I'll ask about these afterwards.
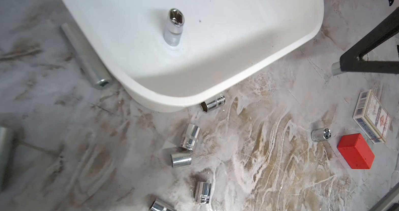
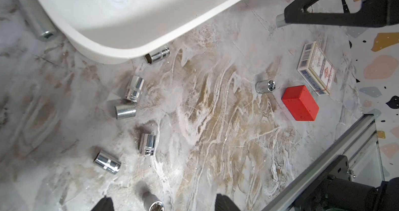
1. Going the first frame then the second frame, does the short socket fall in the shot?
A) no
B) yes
A
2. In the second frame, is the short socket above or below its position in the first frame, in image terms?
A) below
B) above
B
